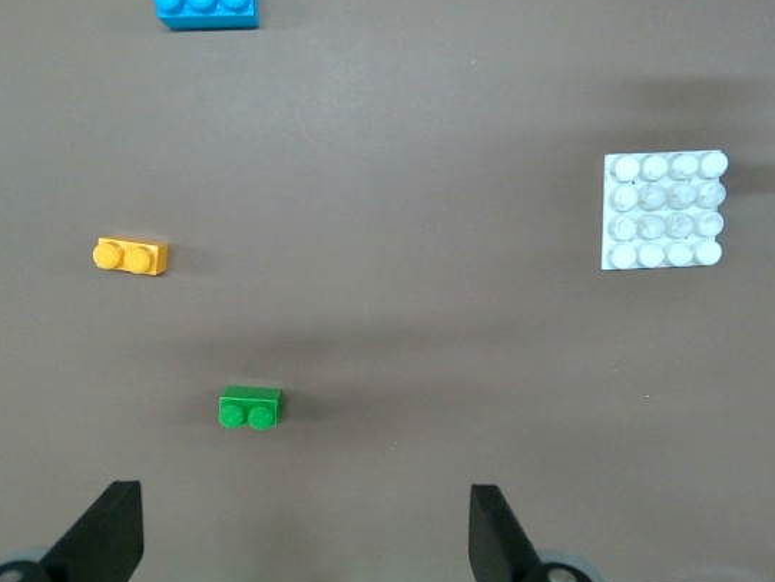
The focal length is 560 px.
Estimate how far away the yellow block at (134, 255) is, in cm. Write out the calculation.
Real span ≈ 7.1 cm
Endpoints: (93, 252), (166, 259)
Span in pixels = √((166 − 93)² + (259 − 252)²) = 73 px
Depth = focal length × real span / span in pixels = 560 × 7.1 / 73 = 54.5 cm
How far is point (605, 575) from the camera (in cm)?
69.5
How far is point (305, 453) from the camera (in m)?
0.66
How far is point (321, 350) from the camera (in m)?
0.64
